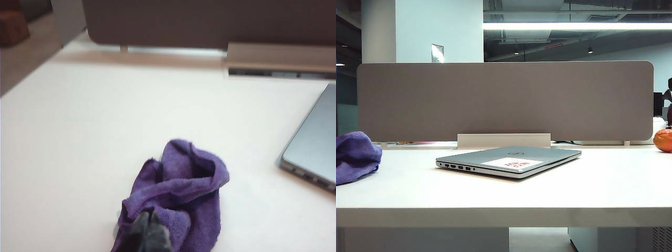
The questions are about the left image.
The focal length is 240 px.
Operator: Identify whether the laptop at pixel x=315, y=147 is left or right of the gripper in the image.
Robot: right
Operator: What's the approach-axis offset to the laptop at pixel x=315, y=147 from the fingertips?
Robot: approx. 26 cm
